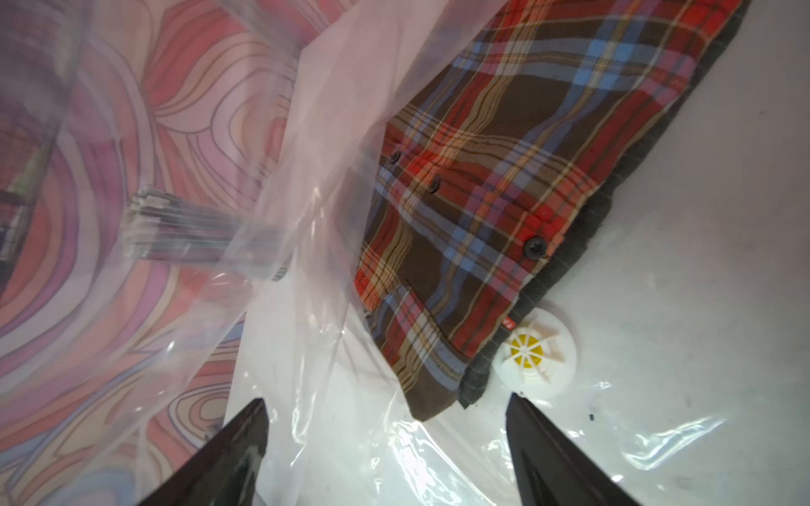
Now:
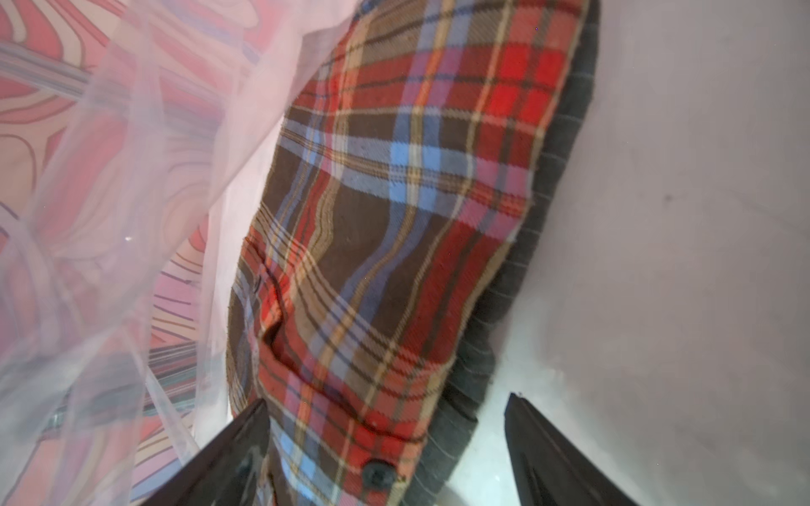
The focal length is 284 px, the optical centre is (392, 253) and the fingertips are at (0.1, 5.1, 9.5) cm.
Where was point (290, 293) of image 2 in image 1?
[447, 155]
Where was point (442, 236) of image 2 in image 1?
[623, 99]
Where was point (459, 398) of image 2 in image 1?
[583, 225]
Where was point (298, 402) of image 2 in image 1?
[479, 204]
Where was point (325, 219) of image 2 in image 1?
[488, 104]
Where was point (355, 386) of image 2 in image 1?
[532, 191]
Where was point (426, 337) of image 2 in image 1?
[594, 162]
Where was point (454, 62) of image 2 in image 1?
out of view
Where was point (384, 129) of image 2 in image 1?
[587, 31]
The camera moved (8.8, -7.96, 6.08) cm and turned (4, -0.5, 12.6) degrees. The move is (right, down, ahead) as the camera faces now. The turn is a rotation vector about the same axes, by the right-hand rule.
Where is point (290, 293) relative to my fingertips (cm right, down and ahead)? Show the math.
Same point in image 1: (447, 155)
Lens distortion: small
With the camera's turn undone = (447, 155) rotated by (-4, 0.5, -12.6) degrees = (428, 167)
Disparity in x = 428 - 290 = 138 px
Pixels from centre = 428 - 392 = 36 px
Depth = (focal length * move right - pixels from centre * move ahead) / disparity = (284 * 8.8 - 36 * 6.08) / 138 = (2499.2 - 218.88) / 138 = 2280.32 / 138 = 16.5 cm
Right of the camera = (x - centre x) * depth / focal length = (290 - 392) * 16.5 / 284 = -5.9 cm
Down from the camera = (y - centre y) * depth / focal length = (293 - 253) * 16.5 / 284 = 2.3 cm
Offset = (right, down, depth) - fingertips = (-5.9, 2.3, 16.5) - (0.1, 5.1, 9.5) = (-6.0, -2.8, 7.0) cm
Would closing now pinch that exact spot? no
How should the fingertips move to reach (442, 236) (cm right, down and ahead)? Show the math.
Same point in image 1: (623, 99)
Lens distortion: small, but non-square pixels can throw off triangulation
Depth by eye: about 9.8 cm
Right of the camera = (x - centre x) * depth / focal length = (442 - 392) * 9.8 / 284 = 1.7 cm
Down from the camera = (y - centre y) * depth / focal length = (236 - 253) * 9.8 / 284 = -0.6 cm
Offset = (right, down, depth) - fingertips = (1.7, -0.6, 9.8) - (0.1, 5.1, 9.5) = (1.6, -5.7, 0.3) cm
Would closing now pinch that exact spot? no
